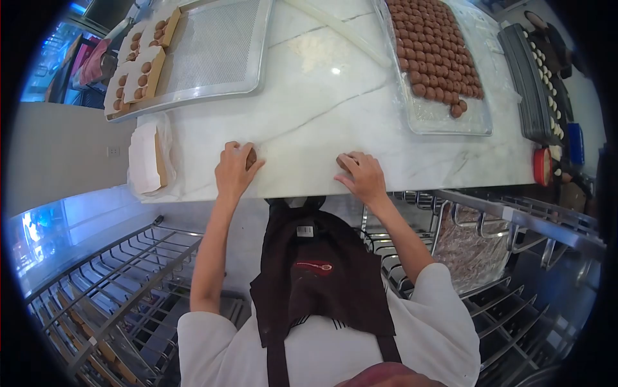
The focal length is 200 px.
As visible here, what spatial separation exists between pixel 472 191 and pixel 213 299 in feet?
4.497

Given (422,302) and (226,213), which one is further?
(226,213)

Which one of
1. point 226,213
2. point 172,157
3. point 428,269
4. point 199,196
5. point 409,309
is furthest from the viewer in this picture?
point 199,196

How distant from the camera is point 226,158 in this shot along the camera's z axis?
1.366 feet

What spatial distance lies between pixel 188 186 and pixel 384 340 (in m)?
0.570

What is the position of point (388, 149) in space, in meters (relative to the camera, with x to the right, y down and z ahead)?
(0.206, -0.118, 0.488)

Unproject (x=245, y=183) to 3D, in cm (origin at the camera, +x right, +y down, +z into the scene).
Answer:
(-15.0, -2.4, 43.8)

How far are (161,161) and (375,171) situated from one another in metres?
0.529

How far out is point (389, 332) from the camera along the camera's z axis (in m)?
0.195

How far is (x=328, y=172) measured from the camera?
1.583 ft

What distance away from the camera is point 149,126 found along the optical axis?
15.33 inches

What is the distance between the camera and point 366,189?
0.427 m

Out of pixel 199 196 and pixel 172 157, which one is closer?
pixel 172 157

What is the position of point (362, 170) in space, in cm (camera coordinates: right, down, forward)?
(11.5, -5.1, 42.7)

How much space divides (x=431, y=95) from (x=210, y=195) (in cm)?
70.4

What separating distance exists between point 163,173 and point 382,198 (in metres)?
0.545

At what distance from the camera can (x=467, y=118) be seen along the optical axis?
466 mm

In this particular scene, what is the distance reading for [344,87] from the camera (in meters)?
0.458

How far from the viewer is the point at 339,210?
136.2cm

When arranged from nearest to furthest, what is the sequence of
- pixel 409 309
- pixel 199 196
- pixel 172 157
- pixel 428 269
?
pixel 409 309 → pixel 428 269 → pixel 172 157 → pixel 199 196

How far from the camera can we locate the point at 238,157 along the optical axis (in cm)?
42.4

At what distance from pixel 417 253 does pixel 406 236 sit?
47mm

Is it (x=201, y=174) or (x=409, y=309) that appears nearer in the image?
(x=409, y=309)
